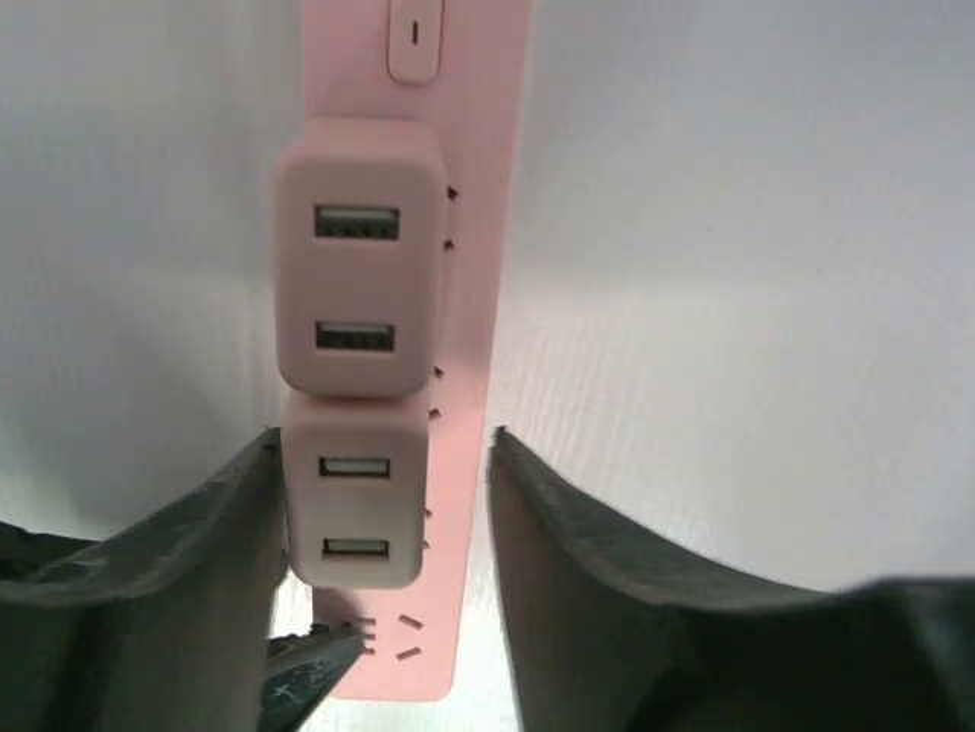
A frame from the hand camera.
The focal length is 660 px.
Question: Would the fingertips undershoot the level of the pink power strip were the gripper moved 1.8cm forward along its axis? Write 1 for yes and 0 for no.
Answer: 1

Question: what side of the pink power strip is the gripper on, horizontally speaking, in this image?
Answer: Left

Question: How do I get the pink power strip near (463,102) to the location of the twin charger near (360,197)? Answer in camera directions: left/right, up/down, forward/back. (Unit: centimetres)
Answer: Left by 1.9cm, down by 2.8cm, back by 3.6cm

